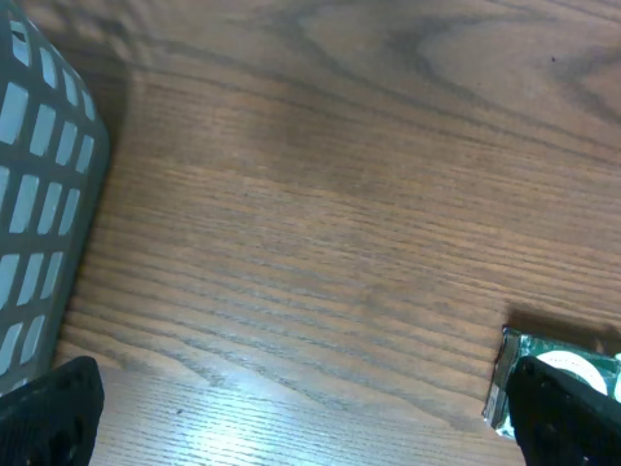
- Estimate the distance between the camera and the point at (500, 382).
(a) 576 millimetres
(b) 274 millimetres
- b
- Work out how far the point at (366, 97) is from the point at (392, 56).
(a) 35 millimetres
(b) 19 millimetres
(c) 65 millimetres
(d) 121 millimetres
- a
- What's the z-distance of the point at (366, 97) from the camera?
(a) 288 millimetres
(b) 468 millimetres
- a
